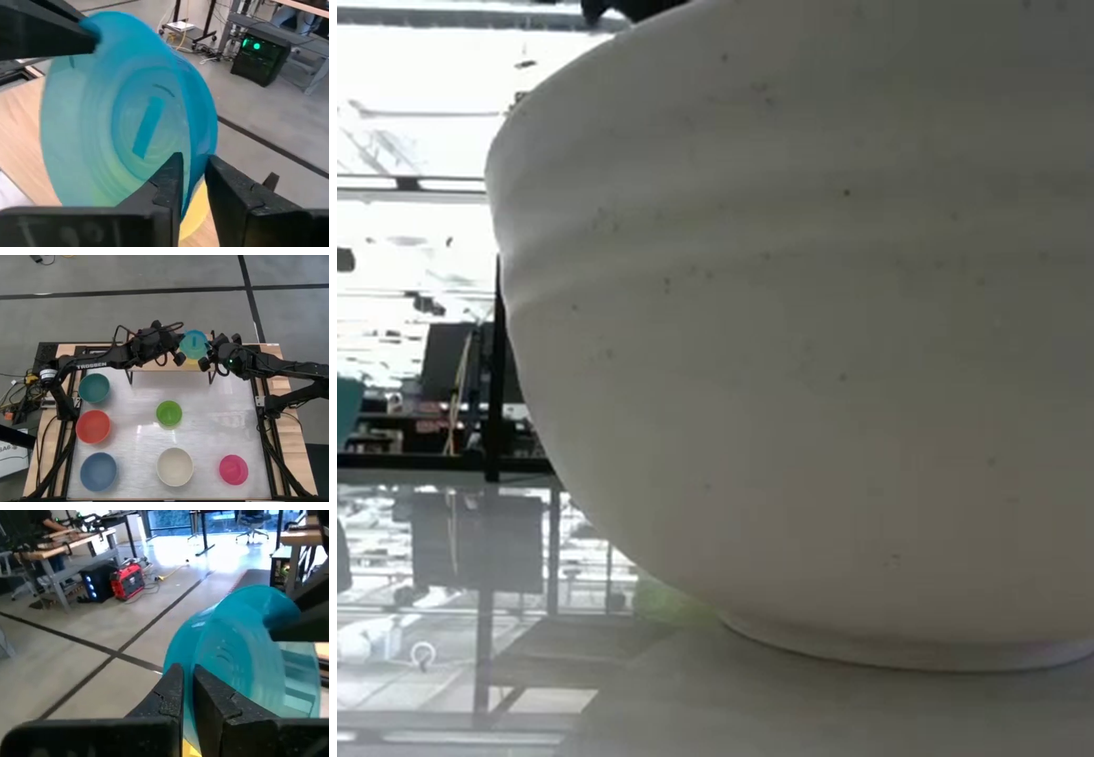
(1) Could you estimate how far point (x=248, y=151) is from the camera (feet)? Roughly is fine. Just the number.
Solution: 6
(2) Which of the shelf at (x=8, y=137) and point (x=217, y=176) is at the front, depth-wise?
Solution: point (x=217, y=176)
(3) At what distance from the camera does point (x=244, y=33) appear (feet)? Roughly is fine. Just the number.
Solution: 8
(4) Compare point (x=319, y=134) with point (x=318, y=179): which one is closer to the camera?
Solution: point (x=318, y=179)
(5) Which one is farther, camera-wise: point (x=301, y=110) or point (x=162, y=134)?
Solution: point (x=301, y=110)
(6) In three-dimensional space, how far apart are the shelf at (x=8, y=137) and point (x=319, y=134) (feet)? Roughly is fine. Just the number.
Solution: 8
